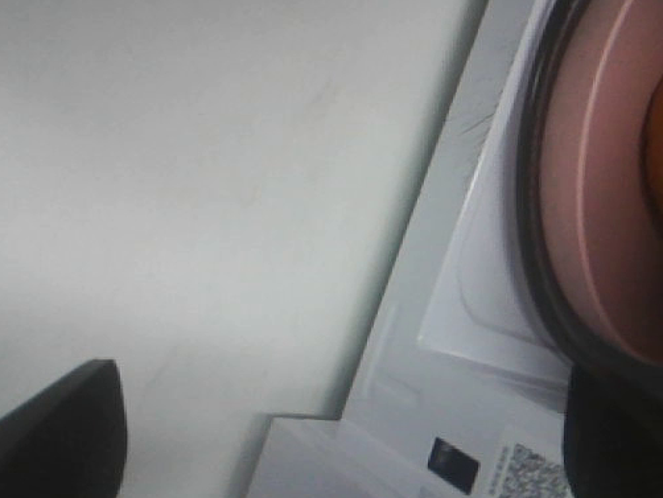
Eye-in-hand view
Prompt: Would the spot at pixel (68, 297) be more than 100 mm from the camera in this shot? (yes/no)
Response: Yes

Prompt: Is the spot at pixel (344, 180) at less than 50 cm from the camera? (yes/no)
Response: Yes

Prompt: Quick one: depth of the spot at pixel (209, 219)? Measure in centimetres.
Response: 25.2 cm

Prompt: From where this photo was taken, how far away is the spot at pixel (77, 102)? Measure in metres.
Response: 0.218 m

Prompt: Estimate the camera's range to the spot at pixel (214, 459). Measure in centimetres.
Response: 27.3 cm

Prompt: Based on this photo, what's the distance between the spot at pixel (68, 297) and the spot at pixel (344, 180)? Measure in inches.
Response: 4.7 in

